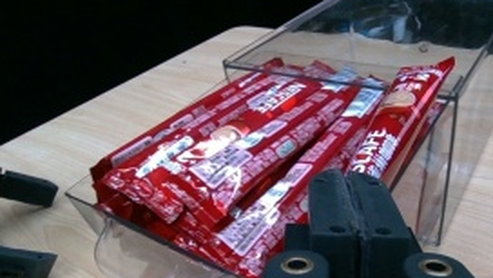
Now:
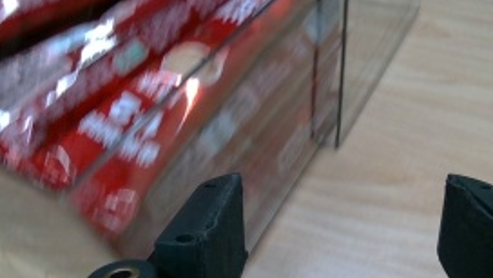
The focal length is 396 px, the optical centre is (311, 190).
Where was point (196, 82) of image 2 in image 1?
hidden
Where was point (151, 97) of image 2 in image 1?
hidden
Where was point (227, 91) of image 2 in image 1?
hidden
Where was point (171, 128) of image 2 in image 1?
hidden
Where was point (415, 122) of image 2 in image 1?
out of view
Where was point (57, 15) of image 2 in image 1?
[267, 174]
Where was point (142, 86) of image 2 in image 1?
hidden
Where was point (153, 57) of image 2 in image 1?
hidden
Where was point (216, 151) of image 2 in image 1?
hidden
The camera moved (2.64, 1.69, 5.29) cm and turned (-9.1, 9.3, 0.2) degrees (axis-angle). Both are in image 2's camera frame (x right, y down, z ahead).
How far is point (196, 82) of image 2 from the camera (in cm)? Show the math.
In image 1: hidden, so can't triangulate
Estimated depth ≈ 11.2 cm
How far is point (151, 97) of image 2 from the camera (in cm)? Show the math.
In image 1: hidden, so can't triangulate
Estimated depth ≈ 10.6 cm
